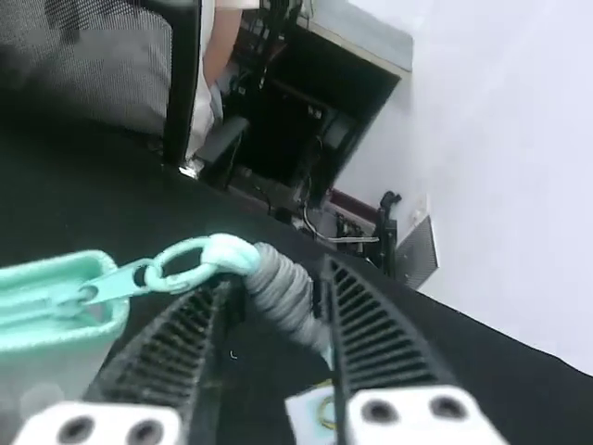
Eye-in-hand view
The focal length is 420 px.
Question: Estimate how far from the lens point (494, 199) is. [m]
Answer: ~1.284 metres

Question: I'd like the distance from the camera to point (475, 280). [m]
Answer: ~1.200 metres

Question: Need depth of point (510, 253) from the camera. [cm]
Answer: ~110.7 centimetres

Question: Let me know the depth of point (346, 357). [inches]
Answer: ~3.5 inches

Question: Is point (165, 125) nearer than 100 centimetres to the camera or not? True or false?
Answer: True

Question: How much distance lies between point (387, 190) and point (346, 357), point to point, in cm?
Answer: ~212.8 centimetres

